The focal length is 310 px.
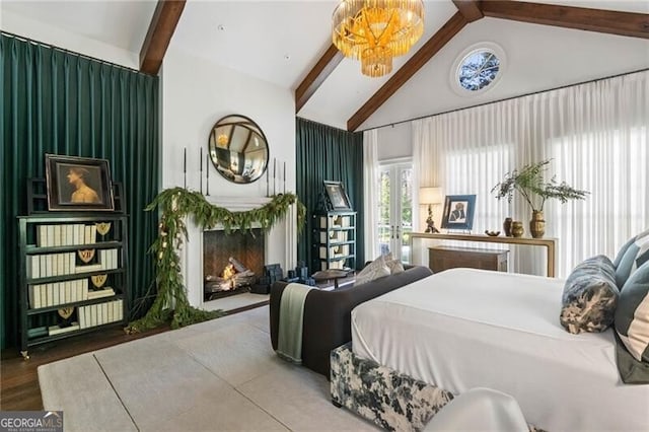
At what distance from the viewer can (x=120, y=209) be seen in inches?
137

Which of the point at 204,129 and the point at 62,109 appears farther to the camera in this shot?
the point at 204,129

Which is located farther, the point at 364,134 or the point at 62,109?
the point at 364,134

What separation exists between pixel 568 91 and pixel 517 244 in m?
2.20

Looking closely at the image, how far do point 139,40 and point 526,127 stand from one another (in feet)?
17.5

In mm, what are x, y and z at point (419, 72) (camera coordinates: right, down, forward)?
(1729, -2617, 5719)

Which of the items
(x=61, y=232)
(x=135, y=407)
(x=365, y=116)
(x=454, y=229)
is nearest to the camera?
(x=135, y=407)

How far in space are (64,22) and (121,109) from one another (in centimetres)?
93

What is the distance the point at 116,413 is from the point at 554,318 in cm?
262

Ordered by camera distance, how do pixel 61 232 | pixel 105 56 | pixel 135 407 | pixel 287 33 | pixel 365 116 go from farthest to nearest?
pixel 365 116, pixel 287 33, pixel 105 56, pixel 61 232, pixel 135 407

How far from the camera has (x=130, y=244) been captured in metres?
3.74

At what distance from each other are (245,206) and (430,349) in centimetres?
352

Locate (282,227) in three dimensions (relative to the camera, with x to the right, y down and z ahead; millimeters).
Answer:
(-688, 191, 5125)

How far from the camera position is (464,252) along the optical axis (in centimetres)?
475

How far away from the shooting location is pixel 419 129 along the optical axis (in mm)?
5789

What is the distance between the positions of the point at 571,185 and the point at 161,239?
5394 millimetres

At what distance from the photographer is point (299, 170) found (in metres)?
5.77

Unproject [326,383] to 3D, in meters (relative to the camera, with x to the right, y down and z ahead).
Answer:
(0.01, 1.25, 2.33)

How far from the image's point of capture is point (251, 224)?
468cm

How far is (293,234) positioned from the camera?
5191 millimetres

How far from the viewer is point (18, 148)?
10.0 feet

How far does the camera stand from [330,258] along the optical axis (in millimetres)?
5766

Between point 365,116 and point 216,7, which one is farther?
point 365,116
